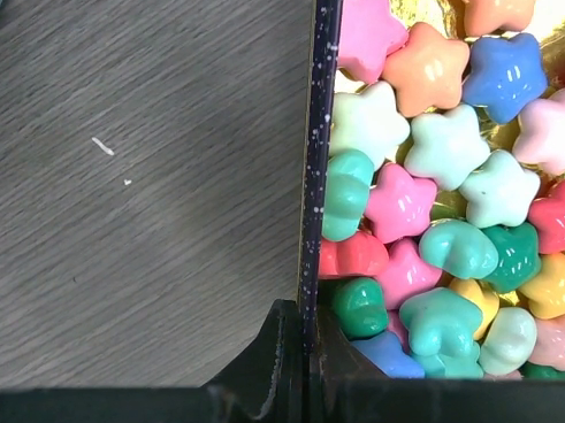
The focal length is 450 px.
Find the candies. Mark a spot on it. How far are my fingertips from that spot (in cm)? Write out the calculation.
Where the fingertips would meet: at (303, 311), depth ≈ 14.9 cm
Candies: at (440, 244), depth ≈ 15.1 cm
Forward = object depth - fingertip depth = 15.1 - 14.9 = 0.2 cm
Right of the fingertips ≈ 4.5 cm
Down from the fingertips ≈ -2.2 cm
Straight-line distance = √(forward² + right² + down²) = √(0.2² + 4.5² + (-2.2)²) = 5.0 cm
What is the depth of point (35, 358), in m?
0.20
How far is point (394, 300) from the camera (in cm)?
15.4
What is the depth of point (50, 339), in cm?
20.3
